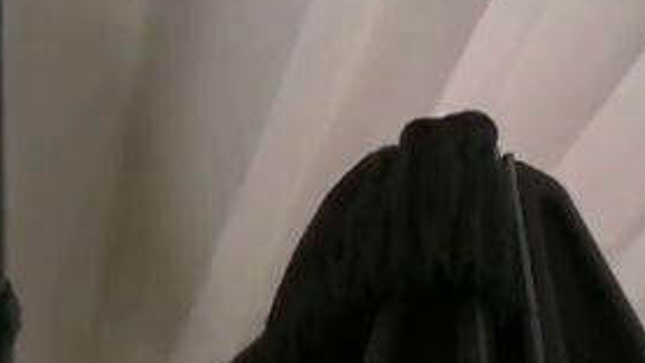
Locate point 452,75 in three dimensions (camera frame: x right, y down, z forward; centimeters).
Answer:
(13.1, -10.6, 75.4)

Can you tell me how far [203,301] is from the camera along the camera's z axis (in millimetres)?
1035

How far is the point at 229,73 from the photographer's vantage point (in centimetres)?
73.4

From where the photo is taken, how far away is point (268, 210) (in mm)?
899

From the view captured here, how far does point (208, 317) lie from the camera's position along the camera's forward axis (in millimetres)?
1064

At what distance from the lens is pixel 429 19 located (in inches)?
27.36

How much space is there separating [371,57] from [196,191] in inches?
10.57

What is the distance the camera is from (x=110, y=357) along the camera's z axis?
1.14m

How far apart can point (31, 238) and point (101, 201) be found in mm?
100

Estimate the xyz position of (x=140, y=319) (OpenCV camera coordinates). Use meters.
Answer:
(-0.245, 0.190, 1.071)

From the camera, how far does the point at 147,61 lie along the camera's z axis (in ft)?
2.38

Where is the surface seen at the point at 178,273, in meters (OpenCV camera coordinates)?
(-0.179, 0.117, 0.987)

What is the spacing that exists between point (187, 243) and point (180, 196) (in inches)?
3.37

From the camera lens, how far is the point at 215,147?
81.4 cm

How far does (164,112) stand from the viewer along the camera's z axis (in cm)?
77.8
